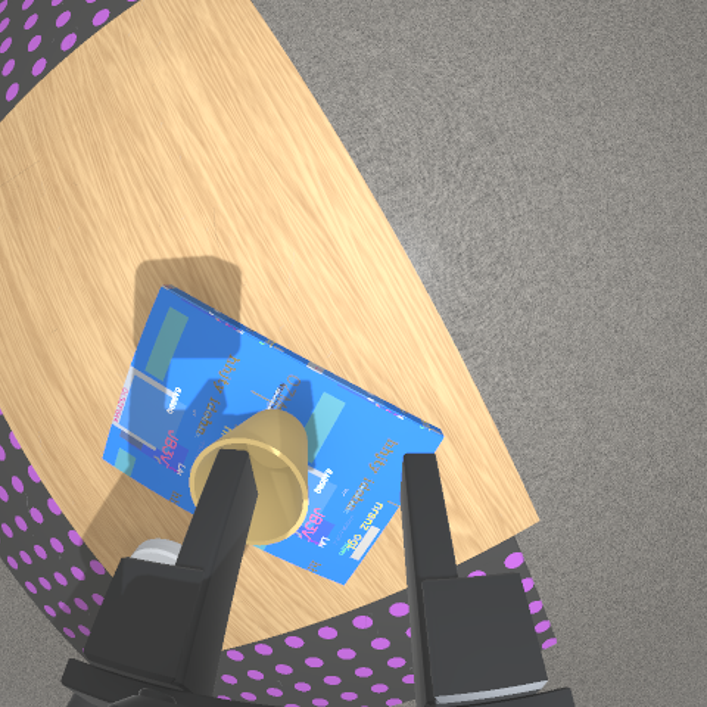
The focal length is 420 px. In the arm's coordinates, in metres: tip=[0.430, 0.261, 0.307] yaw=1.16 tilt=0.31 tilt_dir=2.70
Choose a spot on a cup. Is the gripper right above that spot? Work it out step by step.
Cup: pixel (268, 472)
Spot straight below the gripper: (349, 344)
Error right in the image: about -0.060 m
Error up in the image: about -0.093 m
Image right, in the arm's axes = (cos(yaw), sin(yaw)) = (cos(1.16), sin(1.16)) = (0.399, 0.917)
Image up, in the arm's axes = (-sin(yaw), cos(yaw)) = (-0.917, 0.399)
Move = error right * image right + error up * image up = -0.060 * (0.399, 0.917) + (-0.093) * (-0.917, 0.399) = (0.061, -0.092) m
New position = tip + move = (0.430, 0.261) + (0.061, -0.092) = (0.491, 0.169) m
Distance to move = sqrt(0.061^2 + (-0.092)^2) = 0.110 m
Lined up (within 0.02 m)? 0.110 >= 0.02, so no
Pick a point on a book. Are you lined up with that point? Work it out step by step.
Book: pixel (240, 379)
Spot straight below the gripper: (349, 344)
Error right in the image: about -0.079 m
Error up in the image: about -0.024 m
Image right, in the arm's axes = (cos(yaw), sin(yaw)) = (cos(1.16), sin(1.16)) = (0.399, 0.917)
Image up, in the arm's axes = (-sin(yaw), cos(yaw)) = (-0.917, 0.399)
Move = error right * image right + error up * image up = -0.079 * (0.399, 0.917) + (-0.024) * (-0.917, 0.399) = (-0.010, -0.082) m
New position = tip + move = (0.430, 0.261) + (-0.010, -0.082) = (0.420, 0.179) m
Distance to move = sqrt((-0.010)^2 + (-0.082)^2) = 0.083 m
Lined up (within 0.02 m)? 0.083 >= 0.02, so no
